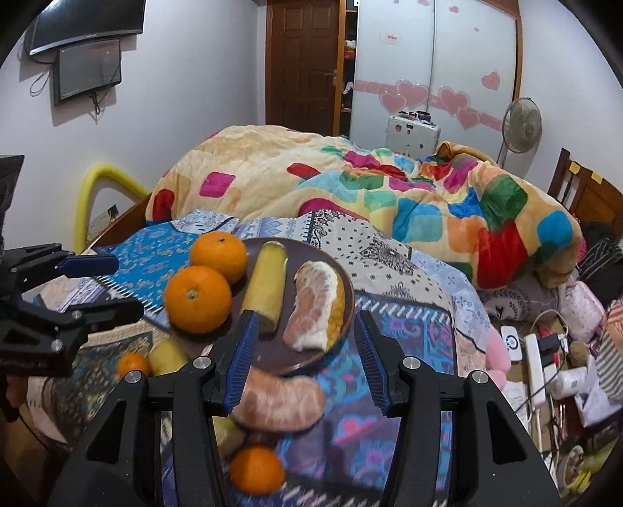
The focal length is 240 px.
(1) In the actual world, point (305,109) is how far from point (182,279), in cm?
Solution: I'd say 265.9 centimetres.
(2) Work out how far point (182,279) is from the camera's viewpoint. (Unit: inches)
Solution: I'd estimate 7.6 inches.
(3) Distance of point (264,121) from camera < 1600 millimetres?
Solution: No
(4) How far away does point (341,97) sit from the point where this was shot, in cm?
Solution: It's roughly 163.1 centimetres from the lens.
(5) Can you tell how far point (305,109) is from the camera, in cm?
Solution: It's about 227.5 centimetres away.
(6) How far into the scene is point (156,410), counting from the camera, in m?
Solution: About 0.060 metres.
